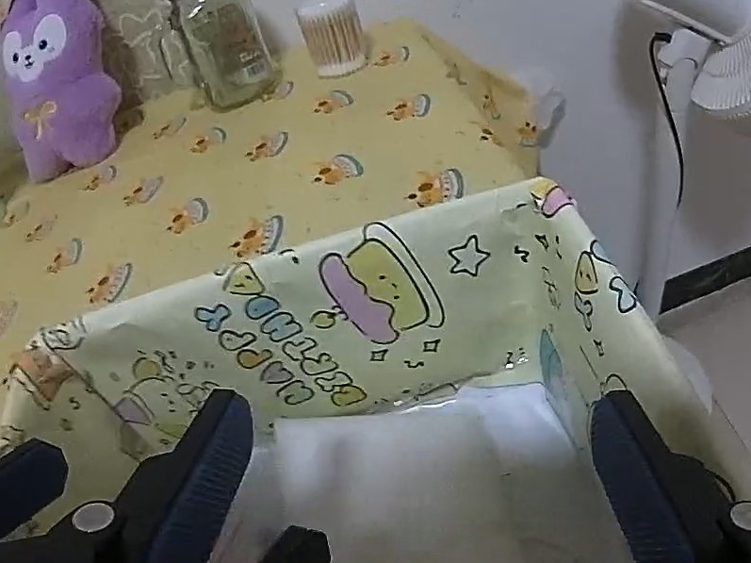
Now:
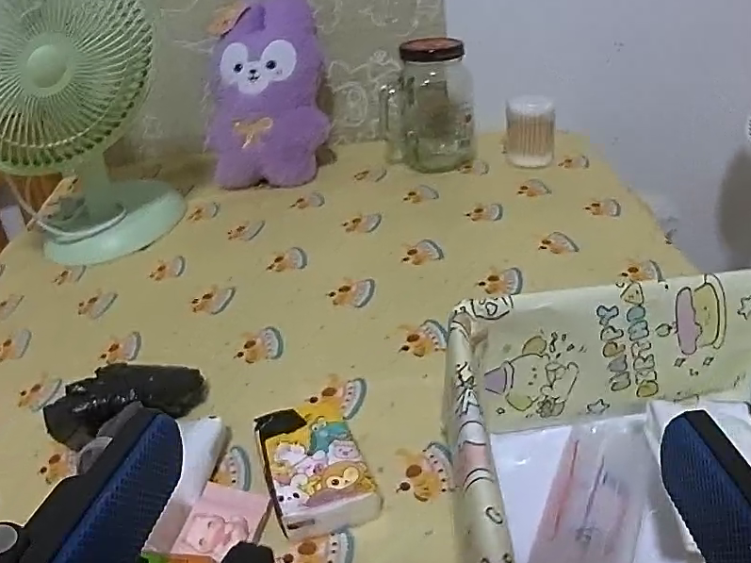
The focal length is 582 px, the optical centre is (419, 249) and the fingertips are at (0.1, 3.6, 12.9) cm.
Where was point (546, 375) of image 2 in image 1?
[184, 400]
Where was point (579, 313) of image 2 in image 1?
[173, 323]
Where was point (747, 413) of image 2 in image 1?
[541, 399]
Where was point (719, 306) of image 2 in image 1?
[407, 268]
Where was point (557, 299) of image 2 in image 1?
[135, 310]
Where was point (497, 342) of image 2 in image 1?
[97, 372]
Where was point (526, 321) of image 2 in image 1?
[112, 343]
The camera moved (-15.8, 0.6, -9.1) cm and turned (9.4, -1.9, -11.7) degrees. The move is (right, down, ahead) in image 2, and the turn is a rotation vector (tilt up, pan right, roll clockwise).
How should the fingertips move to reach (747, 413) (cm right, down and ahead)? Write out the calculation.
In image 1: (541, 399)
Lens distortion: too large to triangulate
Depth by eye ≈ 29.6 cm
Right of the camera ≈ 19.5 cm
Down from the camera ≈ 9.8 cm
Offset = (right, down, depth) − fingertips = (19.5, 9.8, 29.6) − (0.1, 3.6, 12.9) = (19.4, 6.2, 16.7) cm
Between the fingers? no
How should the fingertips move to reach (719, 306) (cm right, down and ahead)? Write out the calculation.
In image 1: (407, 268)
Lens distortion: too large to triangulate
Depth by eye ≈ 27.3 cm
Right of the camera ≈ 15.6 cm
Down from the camera ≈ 3.0 cm
Offset = (right, down, depth) − fingertips = (15.6, 3.0, 27.3) − (0.1, 3.6, 12.9) = (15.5, -0.6, 14.4) cm
Between the fingers? no
